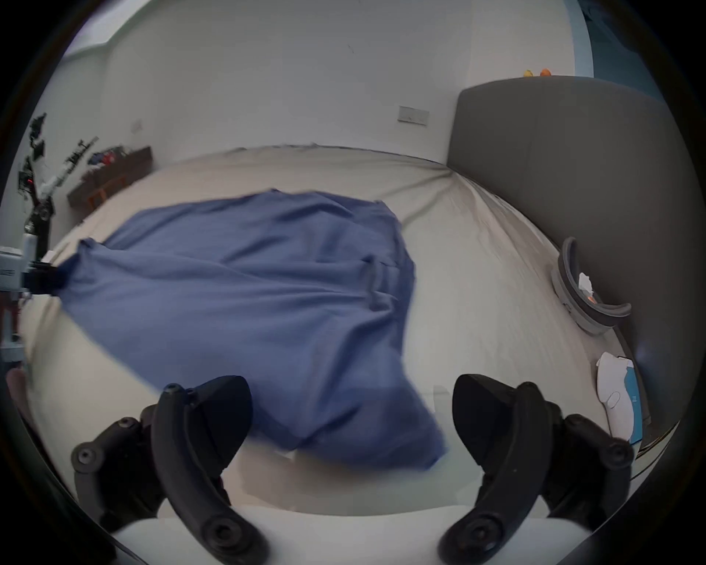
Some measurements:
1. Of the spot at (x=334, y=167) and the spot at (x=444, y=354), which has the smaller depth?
the spot at (x=444, y=354)
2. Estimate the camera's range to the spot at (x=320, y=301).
approx. 219 millimeters
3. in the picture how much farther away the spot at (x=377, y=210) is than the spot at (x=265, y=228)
approx. 44 millimeters
